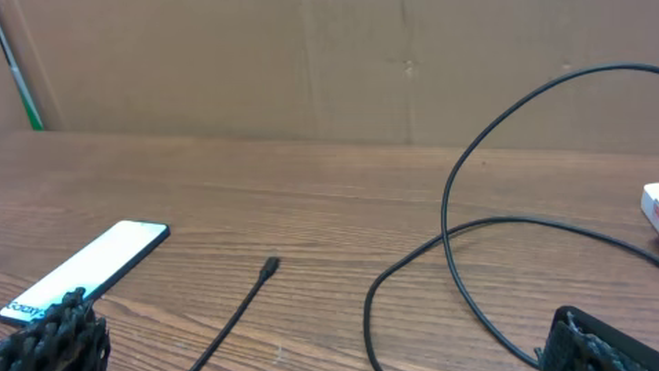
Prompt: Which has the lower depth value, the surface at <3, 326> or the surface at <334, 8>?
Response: The surface at <3, 326>.

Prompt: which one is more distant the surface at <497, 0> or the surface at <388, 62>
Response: The surface at <388, 62>.

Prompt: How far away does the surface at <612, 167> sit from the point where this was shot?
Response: 516 mm.

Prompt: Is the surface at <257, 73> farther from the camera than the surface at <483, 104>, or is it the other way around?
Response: The surface at <257, 73>.

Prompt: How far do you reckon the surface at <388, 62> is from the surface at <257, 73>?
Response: 216 mm.

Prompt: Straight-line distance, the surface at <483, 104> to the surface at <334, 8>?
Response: 237 mm.

